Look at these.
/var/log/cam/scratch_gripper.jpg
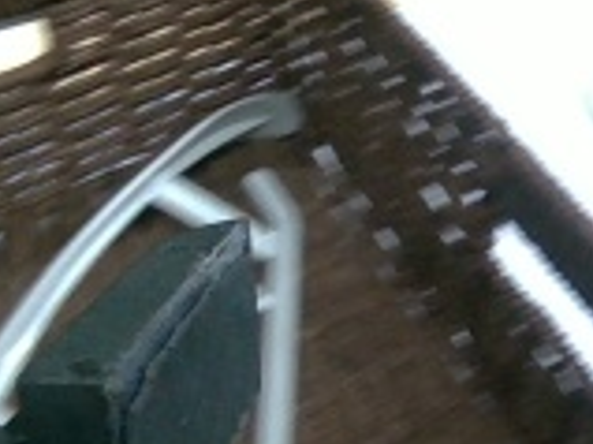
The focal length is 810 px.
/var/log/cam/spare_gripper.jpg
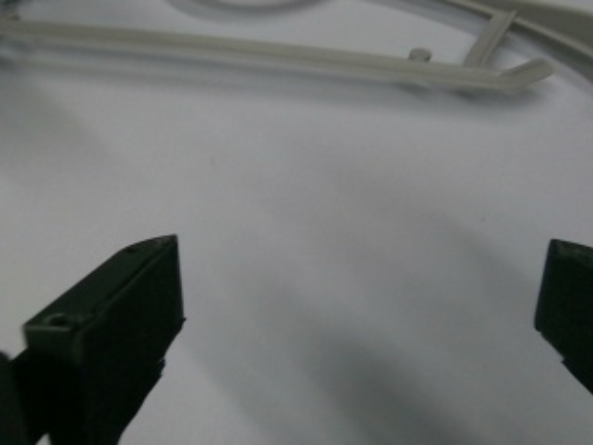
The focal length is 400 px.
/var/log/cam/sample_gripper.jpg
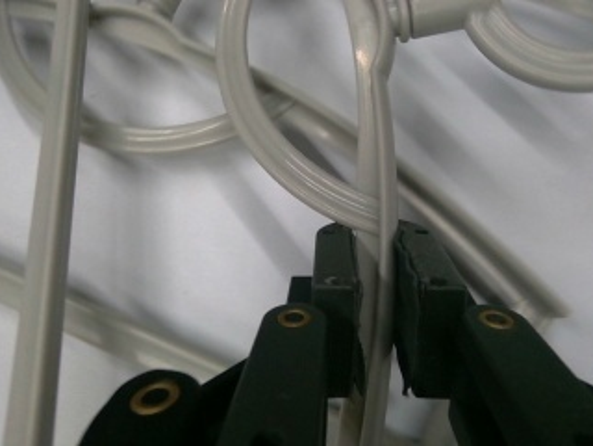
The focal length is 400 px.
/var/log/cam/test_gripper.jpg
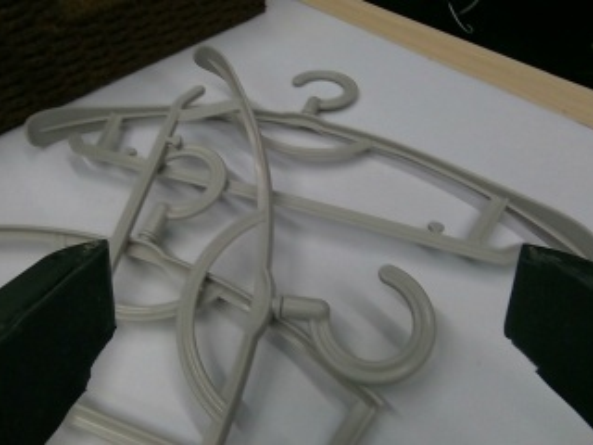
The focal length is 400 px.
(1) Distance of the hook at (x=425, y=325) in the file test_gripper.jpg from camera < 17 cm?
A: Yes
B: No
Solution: B
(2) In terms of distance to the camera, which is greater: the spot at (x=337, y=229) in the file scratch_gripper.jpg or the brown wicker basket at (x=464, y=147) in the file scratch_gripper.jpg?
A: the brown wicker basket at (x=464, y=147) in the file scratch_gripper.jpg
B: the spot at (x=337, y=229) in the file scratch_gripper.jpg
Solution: B
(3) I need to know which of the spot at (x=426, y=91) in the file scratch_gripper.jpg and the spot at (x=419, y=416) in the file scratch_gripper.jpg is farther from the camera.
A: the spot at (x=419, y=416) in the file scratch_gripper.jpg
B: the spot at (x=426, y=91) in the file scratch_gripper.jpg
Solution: A
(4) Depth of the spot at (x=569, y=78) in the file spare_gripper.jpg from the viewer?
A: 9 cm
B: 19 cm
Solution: B
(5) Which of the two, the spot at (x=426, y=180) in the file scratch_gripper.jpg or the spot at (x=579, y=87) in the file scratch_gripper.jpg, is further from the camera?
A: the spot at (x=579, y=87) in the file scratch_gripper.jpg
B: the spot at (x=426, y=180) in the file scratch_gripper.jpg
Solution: A
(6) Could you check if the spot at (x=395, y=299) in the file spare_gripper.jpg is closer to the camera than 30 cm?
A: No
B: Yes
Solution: B
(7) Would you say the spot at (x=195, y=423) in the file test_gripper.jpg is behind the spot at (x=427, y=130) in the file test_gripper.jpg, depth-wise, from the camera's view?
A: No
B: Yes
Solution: A
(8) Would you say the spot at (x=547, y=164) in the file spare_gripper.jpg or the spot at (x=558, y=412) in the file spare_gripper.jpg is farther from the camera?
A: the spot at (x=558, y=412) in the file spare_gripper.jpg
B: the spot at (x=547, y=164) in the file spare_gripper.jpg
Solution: B
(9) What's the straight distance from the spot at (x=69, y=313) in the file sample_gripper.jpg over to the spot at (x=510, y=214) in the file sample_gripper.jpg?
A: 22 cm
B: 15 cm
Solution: B
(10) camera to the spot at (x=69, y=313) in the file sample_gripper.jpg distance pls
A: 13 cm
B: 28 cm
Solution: A
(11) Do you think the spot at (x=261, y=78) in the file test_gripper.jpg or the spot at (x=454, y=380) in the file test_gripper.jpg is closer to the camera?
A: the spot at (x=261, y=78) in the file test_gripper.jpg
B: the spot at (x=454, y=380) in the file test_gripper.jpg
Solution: B
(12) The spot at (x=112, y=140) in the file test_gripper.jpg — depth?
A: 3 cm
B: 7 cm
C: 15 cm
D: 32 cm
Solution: D
